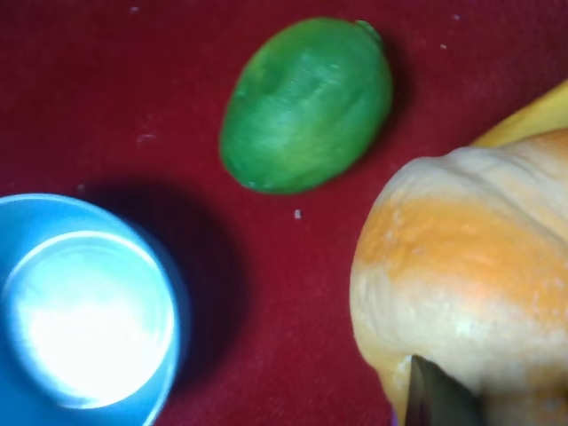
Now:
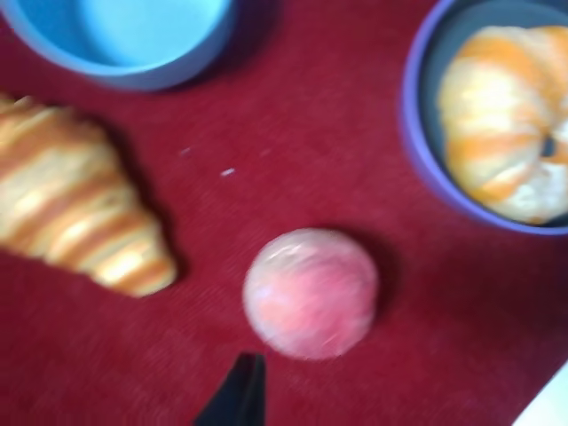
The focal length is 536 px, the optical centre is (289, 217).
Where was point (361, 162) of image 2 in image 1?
out of view
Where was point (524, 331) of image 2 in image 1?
out of view
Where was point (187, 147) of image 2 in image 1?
out of view
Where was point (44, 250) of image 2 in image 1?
out of view
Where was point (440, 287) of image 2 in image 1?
out of view
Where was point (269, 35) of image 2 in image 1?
[235, 347]
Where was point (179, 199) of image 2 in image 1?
out of view
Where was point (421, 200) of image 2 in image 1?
out of view
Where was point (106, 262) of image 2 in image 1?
out of view
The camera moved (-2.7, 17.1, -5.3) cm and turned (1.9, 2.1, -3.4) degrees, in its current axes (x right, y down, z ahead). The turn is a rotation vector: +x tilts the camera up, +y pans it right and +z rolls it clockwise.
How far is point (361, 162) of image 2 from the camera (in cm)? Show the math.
Match in image 1: out of view, so can't triangulate
Depth by eye ≈ 30.0 cm
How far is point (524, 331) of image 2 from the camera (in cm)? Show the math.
Match in image 1: out of view, so can't triangulate
Depth by eye ≈ 29.3 cm
